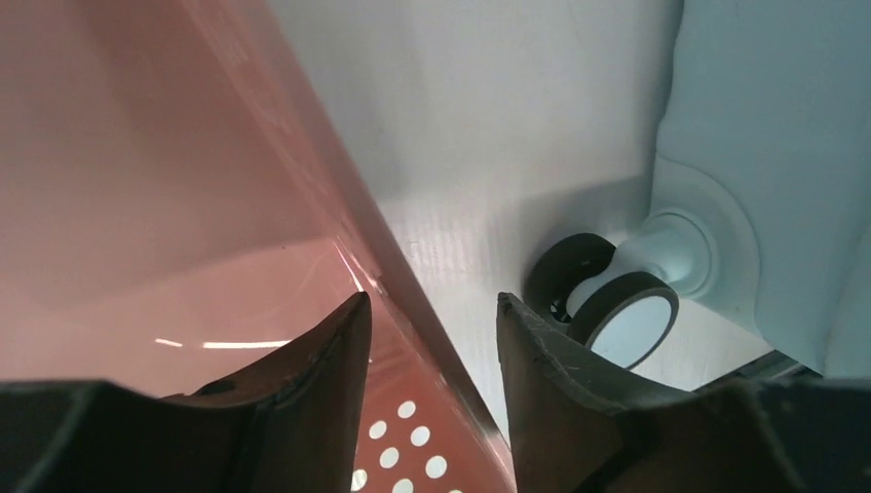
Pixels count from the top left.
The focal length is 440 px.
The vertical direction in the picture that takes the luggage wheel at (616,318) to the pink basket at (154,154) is up.
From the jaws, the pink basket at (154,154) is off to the left as seen in the photo.
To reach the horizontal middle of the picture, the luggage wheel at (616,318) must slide left.
